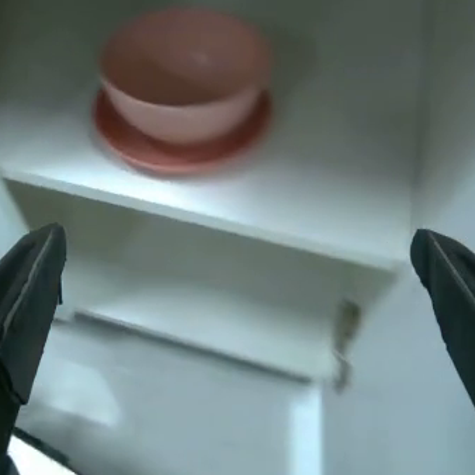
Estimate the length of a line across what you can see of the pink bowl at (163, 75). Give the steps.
Physical span ~ 14.4 cm
Endpoints: (103, 75), (267, 75)
Span in the image = 267 - 103 = 164 px
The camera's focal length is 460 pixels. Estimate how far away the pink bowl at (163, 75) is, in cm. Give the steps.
Depth = focal length * physical span / span in the image = 460 * 14.4 / 164 = 40.4 cm
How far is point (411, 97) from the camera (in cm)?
48.6
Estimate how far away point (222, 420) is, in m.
0.69
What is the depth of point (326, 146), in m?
0.45
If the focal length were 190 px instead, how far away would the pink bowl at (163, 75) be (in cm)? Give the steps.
Depth = focal length * physical span / span in the image = 190 * 14.4 / 164 = 16.7 cm
